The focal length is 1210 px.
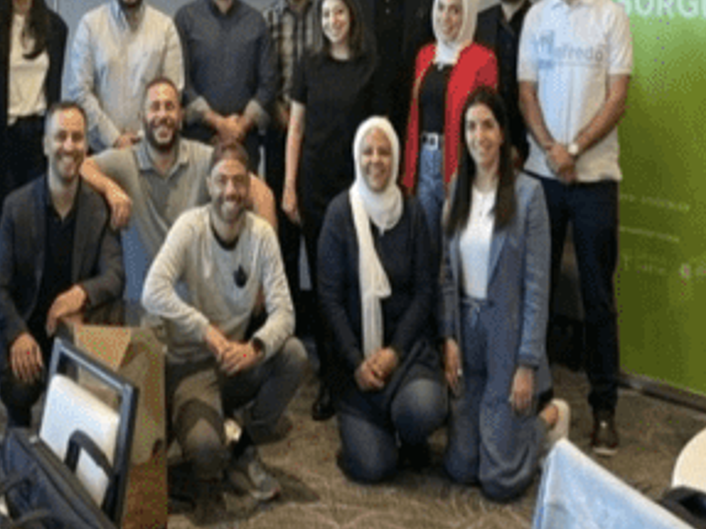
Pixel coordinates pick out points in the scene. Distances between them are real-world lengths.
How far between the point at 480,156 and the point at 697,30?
57.8 inches

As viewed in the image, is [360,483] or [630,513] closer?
[630,513]

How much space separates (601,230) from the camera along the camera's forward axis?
4.50 m

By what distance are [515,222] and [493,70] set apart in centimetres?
81

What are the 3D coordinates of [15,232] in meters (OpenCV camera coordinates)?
(-1.02, -0.09, 3.58)

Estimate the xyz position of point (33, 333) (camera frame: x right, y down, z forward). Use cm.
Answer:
(-98, 21, 365)

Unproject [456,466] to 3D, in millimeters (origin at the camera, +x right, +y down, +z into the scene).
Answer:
(313, 621, 3840)

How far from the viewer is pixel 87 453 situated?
203cm

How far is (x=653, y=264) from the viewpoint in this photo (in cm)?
501

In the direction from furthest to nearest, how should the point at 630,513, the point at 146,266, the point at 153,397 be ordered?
1. the point at 146,266
2. the point at 153,397
3. the point at 630,513

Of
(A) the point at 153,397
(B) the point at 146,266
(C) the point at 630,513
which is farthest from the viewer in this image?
(B) the point at 146,266

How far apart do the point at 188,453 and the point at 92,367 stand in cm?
139

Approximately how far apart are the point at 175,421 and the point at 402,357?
776mm

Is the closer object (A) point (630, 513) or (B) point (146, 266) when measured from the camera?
(A) point (630, 513)

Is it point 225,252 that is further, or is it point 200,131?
point 200,131

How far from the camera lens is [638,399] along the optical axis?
4.97m

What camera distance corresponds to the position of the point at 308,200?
457 centimetres

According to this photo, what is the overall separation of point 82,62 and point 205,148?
728mm

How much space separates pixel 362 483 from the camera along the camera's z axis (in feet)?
12.5

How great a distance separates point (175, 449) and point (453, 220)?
1121mm

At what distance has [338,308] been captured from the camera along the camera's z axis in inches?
154

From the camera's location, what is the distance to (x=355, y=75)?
4.45 metres

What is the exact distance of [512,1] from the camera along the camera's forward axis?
17.1 feet
